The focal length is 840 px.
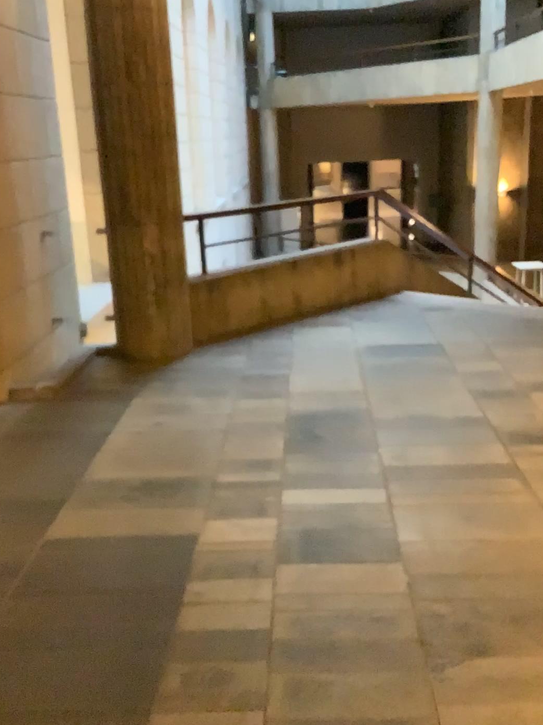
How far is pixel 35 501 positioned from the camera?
359 centimetres

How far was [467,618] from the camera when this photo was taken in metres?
2.60

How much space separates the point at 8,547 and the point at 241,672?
122 centimetres

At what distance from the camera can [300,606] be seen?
272cm

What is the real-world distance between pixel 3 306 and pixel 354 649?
3342 millimetres

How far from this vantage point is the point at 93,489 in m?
3.68

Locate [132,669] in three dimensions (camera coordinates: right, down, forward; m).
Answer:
(-0.40, 0.88, 2.44)

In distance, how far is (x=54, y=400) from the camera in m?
4.84

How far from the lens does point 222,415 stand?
4.52 meters

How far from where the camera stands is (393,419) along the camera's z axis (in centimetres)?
437

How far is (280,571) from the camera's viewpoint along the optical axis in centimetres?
294

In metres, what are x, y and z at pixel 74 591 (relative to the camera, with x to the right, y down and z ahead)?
(-0.67, 0.77, 2.87)

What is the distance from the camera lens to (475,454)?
3.87 m

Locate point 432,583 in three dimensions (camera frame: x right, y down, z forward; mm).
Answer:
(544, 745, 2818)
